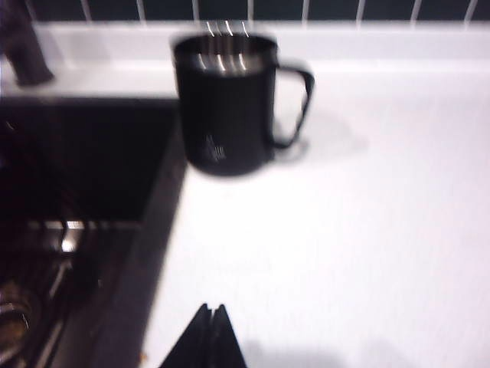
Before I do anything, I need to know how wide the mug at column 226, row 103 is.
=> Around 10.7 cm, I'd say.
